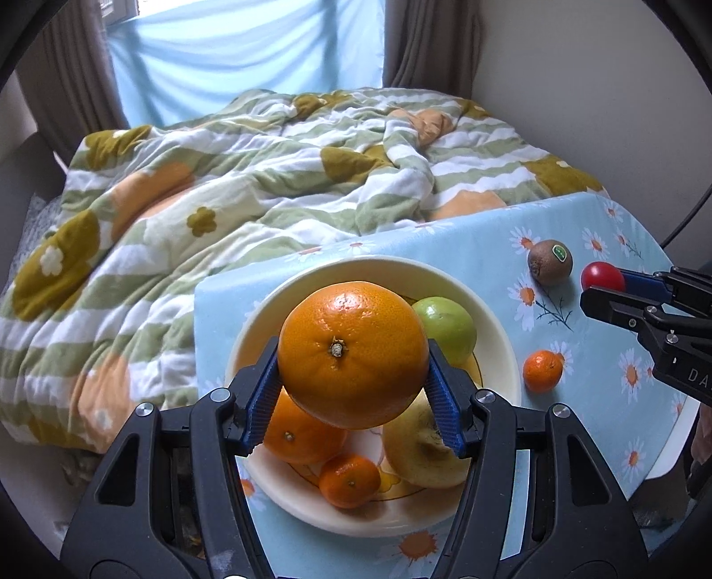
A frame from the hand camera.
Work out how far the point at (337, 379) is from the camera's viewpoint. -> approximately 8.1 cm
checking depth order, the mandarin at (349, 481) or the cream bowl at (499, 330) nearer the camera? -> the mandarin
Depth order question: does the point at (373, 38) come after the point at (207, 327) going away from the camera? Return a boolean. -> true
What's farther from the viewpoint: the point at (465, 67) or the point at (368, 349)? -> the point at (465, 67)
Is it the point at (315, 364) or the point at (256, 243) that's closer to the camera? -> the point at (315, 364)
